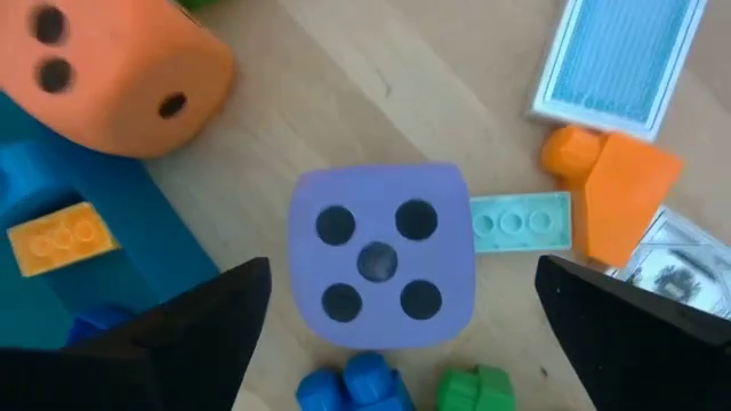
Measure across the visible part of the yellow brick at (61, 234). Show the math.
True size ≈ 3.5 cm
Edges: (53, 211), (71, 264)
Size in the image = √((71 - 53)² + (264 - 211)²) = 56 px
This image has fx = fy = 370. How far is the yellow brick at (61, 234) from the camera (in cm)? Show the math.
Distance from the camera = focal length × true size / size in the image = 370 × 3.5 / 56 = 23.1 cm
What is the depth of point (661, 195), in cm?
18.7
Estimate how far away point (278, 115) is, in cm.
23.4
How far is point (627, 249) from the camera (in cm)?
19.0
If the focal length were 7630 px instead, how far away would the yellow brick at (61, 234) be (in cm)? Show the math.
Distance from the camera = focal length × true size / size in the image = 7630 × 3.5 / 56 = 476.9 cm
